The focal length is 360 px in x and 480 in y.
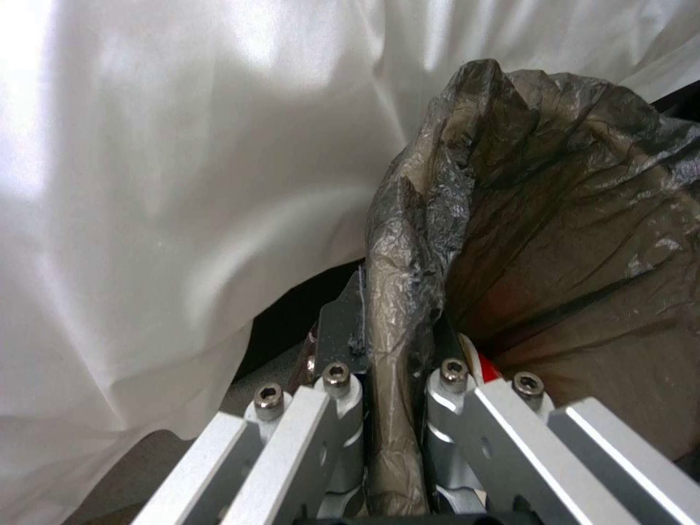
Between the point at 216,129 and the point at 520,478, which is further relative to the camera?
the point at 216,129

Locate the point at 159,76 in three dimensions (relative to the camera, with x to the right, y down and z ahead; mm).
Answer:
(-68, -51, 126)

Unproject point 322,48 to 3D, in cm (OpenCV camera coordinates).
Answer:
(-1.1, -6.9, 15.0)

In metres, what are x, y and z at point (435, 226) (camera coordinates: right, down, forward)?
(0.031, -0.010, 0.126)

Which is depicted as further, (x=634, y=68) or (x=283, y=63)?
(x=634, y=68)

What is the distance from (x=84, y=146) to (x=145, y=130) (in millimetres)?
20

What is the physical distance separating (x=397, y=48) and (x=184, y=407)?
191 millimetres

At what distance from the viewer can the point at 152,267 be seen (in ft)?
0.503

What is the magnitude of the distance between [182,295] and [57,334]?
0.049 m

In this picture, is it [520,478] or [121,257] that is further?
[121,257]

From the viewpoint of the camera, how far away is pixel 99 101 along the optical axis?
121 millimetres

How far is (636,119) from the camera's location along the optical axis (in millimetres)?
175

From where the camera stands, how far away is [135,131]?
0.130m

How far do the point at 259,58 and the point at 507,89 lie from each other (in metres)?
0.103

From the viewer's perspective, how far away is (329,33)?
0.491 ft

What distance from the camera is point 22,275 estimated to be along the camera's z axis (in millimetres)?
132

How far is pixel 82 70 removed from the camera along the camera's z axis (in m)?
0.116

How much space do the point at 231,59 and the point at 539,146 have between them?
0.146m

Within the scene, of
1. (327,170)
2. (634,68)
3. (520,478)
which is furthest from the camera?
(634,68)

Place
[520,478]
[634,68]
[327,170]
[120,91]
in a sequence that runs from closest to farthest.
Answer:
1. [520,478]
2. [120,91]
3. [327,170]
4. [634,68]

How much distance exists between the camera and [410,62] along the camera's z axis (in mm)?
181

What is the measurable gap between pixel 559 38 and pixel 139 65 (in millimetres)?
243

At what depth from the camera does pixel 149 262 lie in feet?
0.499
